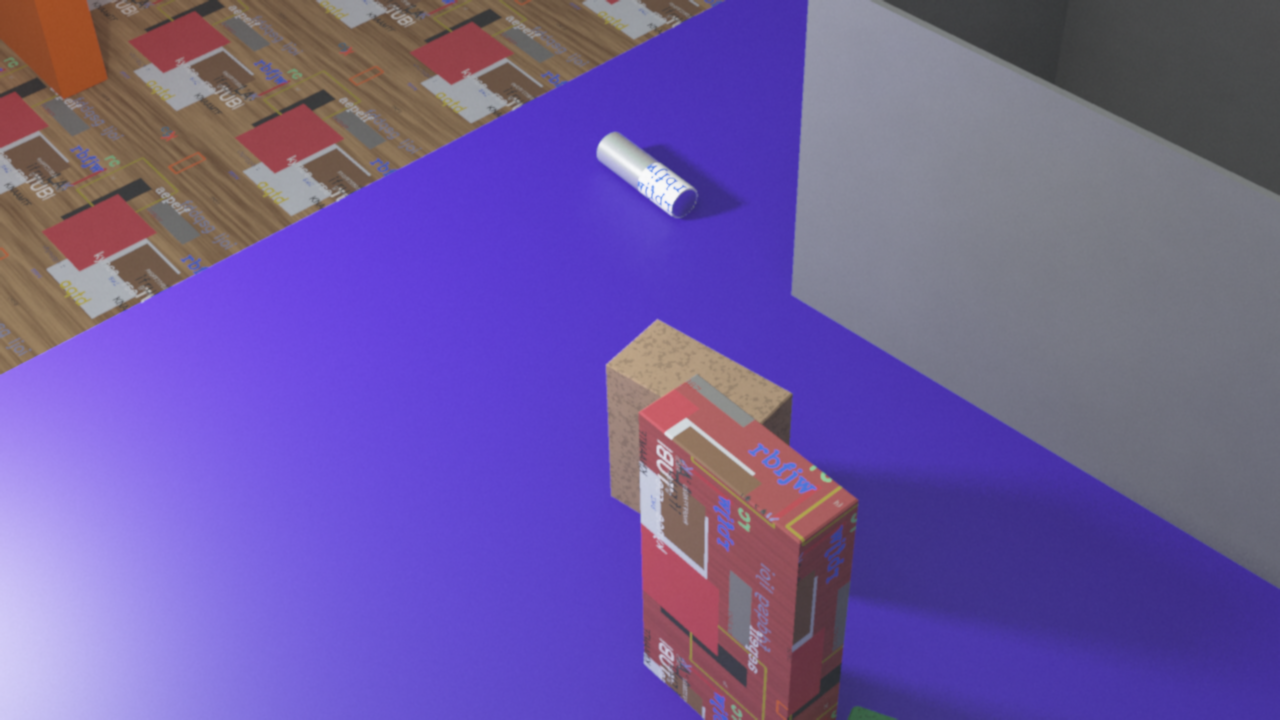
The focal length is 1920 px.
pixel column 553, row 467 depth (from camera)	101.0 centimeters
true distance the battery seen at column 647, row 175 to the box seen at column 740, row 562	40.7 centimeters
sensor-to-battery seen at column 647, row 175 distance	114.6 centimeters
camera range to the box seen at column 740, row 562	79.0 centimeters
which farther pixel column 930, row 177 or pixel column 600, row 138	pixel column 600, row 138
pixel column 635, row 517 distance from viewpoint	98.6 centimeters
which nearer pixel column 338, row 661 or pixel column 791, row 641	pixel column 791, row 641
